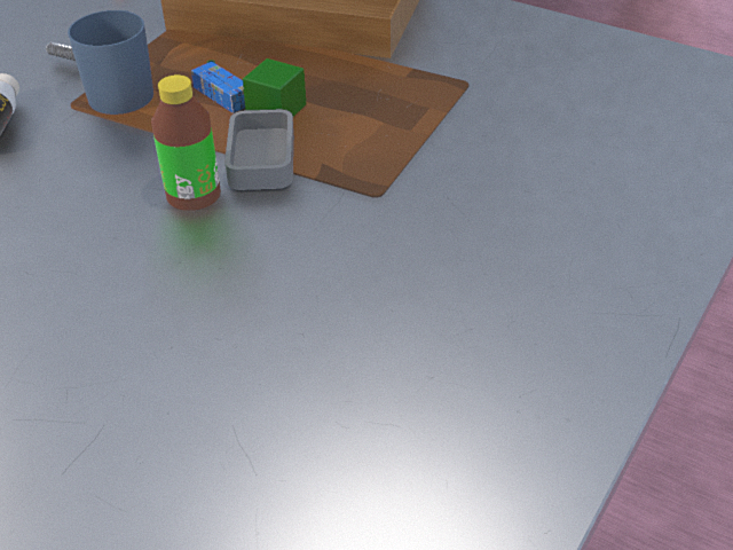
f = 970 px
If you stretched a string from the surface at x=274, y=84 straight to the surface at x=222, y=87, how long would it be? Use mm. 77
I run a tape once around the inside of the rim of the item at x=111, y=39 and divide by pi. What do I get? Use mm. 79
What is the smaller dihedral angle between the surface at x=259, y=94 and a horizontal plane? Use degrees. 90
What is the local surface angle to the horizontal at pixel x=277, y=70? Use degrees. 0
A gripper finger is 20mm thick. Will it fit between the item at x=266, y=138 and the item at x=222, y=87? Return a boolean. true
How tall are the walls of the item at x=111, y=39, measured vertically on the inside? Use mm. 85
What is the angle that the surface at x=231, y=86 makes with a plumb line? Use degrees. 90
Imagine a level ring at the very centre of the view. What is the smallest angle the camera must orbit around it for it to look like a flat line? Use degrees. 42
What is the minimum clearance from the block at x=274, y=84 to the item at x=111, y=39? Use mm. 116
